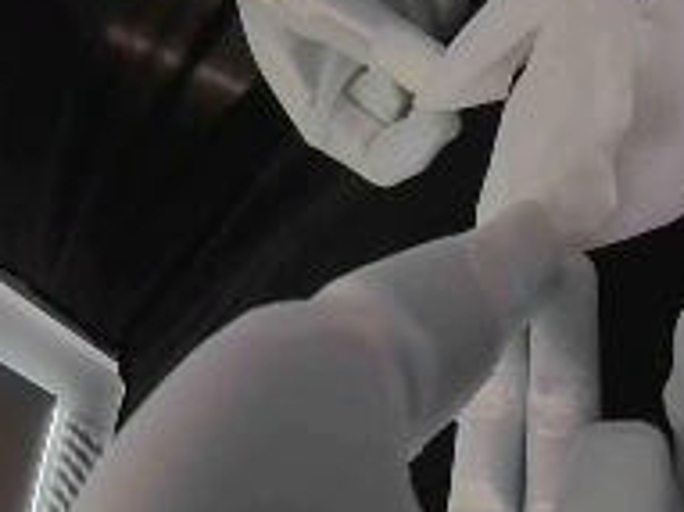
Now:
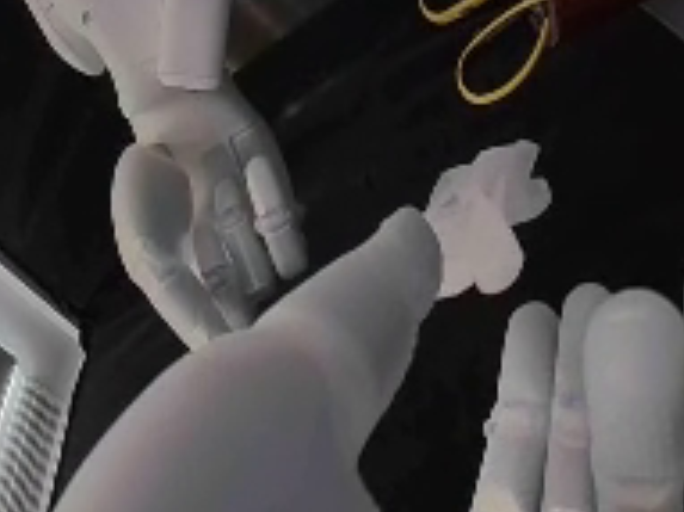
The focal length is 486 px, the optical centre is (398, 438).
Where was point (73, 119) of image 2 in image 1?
[95, 150]
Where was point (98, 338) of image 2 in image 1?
[137, 368]
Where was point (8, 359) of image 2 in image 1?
[49, 398]
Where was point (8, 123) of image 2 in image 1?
[30, 163]
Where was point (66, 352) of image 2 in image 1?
[106, 385]
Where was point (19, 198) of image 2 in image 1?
[47, 238]
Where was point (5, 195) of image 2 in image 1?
[32, 236]
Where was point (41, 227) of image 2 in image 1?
[71, 264]
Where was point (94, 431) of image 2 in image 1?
hidden
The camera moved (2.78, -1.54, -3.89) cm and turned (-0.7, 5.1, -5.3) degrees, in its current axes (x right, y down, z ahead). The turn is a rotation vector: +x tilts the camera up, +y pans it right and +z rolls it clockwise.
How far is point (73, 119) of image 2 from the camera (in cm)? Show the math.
In image 1: (95, 150)
Lens distortion: too large to triangulate
Estimated depth ≈ 87.9 cm
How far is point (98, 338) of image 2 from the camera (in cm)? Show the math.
In image 1: (137, 368)
Lens distortion: too large to triangulate
Estimated depth ≈ 122.9 cm
